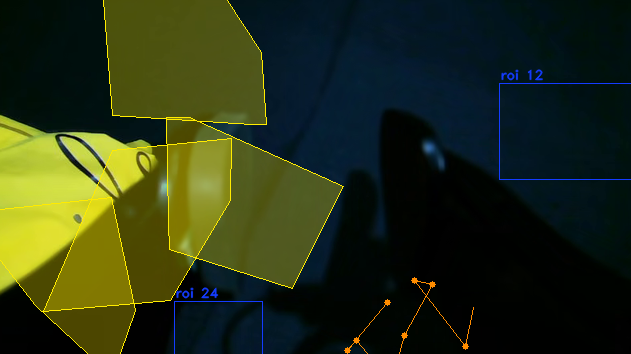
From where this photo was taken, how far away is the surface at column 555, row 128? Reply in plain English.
31.0 centimeters.

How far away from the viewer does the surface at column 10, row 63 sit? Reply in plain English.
It's roughly 33.9 centimeters from the lens.

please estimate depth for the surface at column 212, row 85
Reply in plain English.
32.8 centimeters or so.

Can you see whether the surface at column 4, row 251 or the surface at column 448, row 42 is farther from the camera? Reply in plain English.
Farther: the surface at column 448, row 42

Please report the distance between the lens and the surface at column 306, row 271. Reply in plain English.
About 29.0 centimeters.

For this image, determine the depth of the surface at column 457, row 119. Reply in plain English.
About 31.4 centimeters.

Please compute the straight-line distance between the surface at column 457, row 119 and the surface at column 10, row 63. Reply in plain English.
Approximately 35.0 centimeters.

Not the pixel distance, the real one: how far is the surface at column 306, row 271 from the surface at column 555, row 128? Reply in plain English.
~20.0 centimeters

